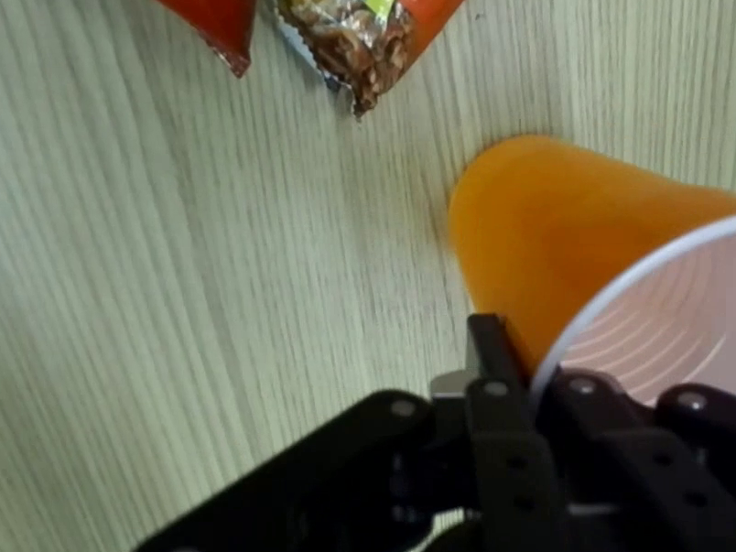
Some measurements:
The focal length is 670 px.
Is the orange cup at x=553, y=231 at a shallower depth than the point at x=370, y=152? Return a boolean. True
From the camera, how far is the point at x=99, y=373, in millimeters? Approximately 240 mm.
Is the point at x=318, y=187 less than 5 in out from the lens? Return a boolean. False
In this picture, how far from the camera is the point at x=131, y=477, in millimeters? Looks like 259 mm.
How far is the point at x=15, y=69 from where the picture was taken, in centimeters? The camera is 19.8 cm from the point at x=15, y=69.
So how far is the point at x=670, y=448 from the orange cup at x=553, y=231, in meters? Roughly 0.072 m.
